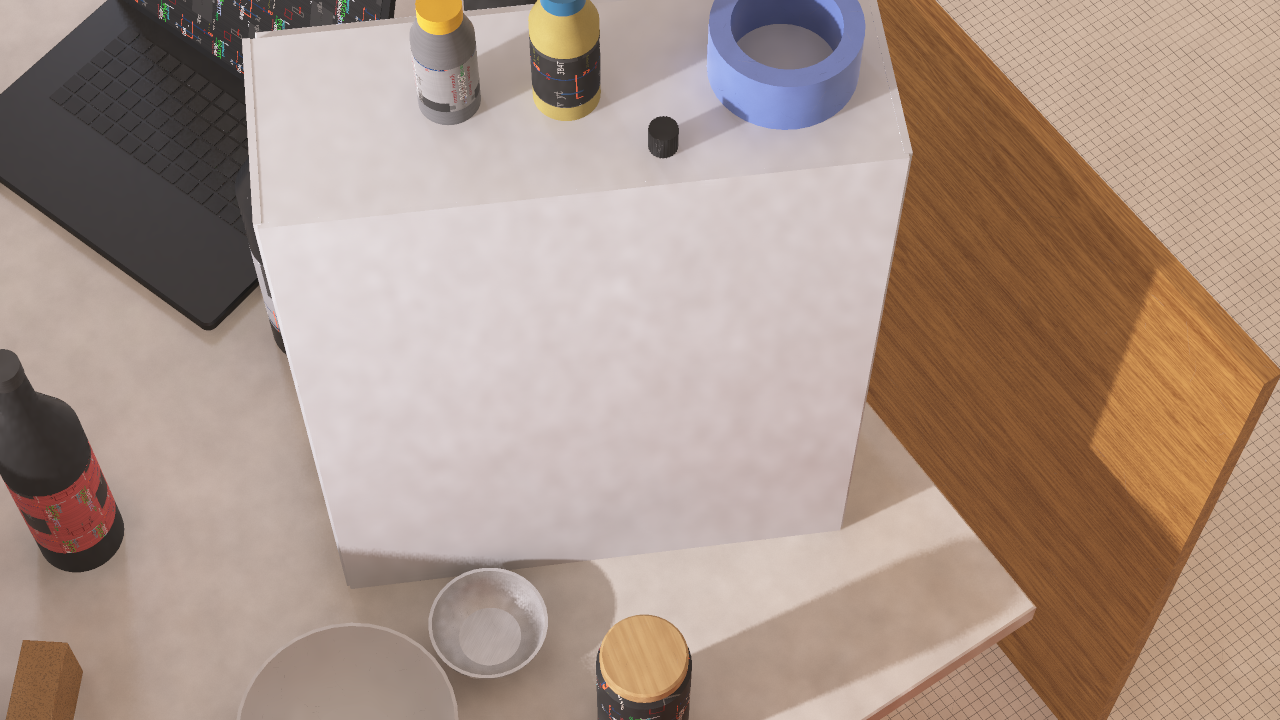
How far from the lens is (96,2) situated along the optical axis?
7.613 feet

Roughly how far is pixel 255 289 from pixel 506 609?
0.412m

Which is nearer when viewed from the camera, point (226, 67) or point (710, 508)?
point (710, 508)

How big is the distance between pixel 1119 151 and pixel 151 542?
1.496m

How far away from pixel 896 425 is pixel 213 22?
879mm

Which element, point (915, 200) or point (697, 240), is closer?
point (697, 240)

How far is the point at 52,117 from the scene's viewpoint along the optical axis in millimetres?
2234

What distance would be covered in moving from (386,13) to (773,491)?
0.563 metres

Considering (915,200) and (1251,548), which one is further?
(1251,548)

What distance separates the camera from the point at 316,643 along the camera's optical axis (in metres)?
1.924

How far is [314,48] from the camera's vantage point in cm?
157.0

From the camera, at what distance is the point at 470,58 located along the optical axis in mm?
1491

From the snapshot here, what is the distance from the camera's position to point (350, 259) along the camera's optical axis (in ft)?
5.061

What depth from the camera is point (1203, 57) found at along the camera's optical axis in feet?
10.028

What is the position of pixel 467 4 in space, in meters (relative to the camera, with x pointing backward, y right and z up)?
(-2.040, -0.155, 0.319)

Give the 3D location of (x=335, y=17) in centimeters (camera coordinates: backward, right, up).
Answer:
(-211.4, -28.3, 31.8)

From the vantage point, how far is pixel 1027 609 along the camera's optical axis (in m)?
1.991
